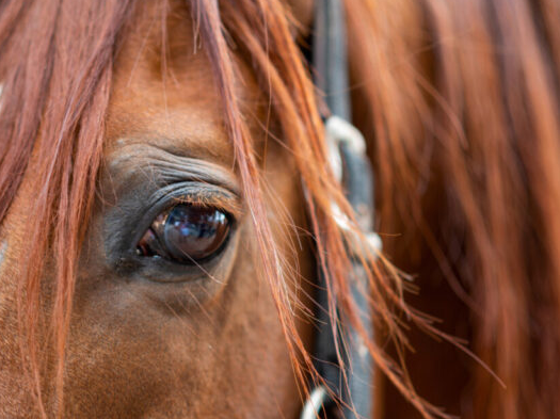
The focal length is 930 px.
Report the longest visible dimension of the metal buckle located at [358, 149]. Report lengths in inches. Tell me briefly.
About 2.5 inches, I think.

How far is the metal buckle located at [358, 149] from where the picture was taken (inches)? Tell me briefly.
Somewhere near 16.1 inches.

